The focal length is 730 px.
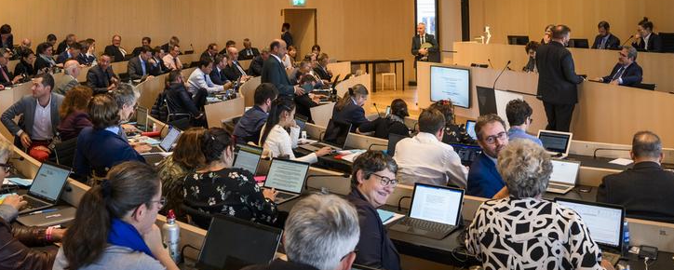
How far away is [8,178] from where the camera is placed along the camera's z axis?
5314mm

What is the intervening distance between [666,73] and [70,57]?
32.0ft

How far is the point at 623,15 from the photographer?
13131 millimetres

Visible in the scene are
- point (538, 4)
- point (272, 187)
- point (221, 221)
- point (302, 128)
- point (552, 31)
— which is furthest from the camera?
point (538, 4)

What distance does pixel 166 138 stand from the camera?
670cm

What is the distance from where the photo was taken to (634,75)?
9.42m

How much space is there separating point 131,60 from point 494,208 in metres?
10.8

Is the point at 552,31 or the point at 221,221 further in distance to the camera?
the point at 552,31

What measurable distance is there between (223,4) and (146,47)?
3987 mm

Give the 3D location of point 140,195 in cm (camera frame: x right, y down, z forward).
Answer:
(-71, 22, 266)

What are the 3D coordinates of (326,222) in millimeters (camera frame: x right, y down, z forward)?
(-32, 261, 2177)

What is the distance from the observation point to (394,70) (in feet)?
60.3

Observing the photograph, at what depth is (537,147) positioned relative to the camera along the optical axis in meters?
3.07

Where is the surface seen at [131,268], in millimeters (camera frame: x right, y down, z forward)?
(-692, 450, 2470)

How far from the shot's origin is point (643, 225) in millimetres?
3548

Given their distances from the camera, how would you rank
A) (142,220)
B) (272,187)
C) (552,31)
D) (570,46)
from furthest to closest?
(570,46) → (552,31) → (272,187) → (142,220)

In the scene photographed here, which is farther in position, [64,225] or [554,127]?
[554,127]

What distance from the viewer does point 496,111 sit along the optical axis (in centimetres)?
1044

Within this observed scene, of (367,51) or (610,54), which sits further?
(367,51)

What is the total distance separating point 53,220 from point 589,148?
436cm

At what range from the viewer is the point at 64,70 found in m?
9.81

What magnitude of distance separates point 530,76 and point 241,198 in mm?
7243

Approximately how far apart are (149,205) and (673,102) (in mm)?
6703
